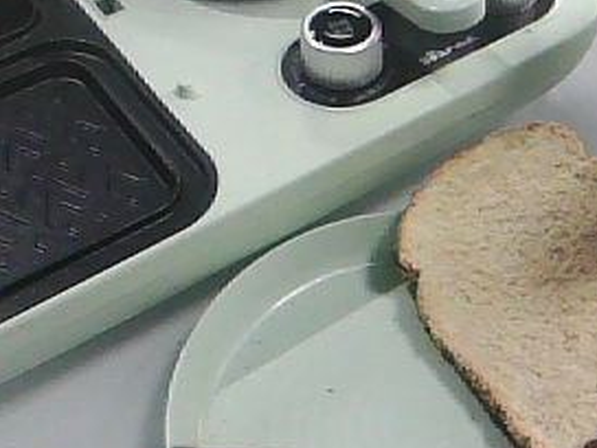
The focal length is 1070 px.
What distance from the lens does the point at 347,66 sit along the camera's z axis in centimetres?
43.6

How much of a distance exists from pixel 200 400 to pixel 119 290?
0.052 m

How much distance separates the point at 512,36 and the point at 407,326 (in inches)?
5.31

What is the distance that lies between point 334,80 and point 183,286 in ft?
0.337

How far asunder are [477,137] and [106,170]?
161mm

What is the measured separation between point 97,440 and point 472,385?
0.144m

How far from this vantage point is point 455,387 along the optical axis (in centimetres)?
41.3

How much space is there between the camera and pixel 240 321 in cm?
43.3

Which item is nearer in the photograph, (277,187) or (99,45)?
(277,187)

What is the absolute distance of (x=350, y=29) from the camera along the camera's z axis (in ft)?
1.449

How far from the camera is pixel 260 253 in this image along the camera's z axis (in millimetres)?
453

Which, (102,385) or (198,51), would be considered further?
(198,51)

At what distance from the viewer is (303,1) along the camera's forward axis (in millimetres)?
484

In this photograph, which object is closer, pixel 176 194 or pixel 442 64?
pixel 176 194

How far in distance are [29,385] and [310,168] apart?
0.139m

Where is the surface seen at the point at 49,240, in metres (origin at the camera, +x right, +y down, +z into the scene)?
(-0.091, 0.006, 0.410)

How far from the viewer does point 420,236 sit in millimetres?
432

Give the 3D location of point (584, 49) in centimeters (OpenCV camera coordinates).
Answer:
(12.8, -7.9, 47.7)

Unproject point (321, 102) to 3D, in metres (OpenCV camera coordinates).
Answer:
(0.010, -0.049, 0.440)

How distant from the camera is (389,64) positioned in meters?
0.451

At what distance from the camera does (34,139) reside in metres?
0.447
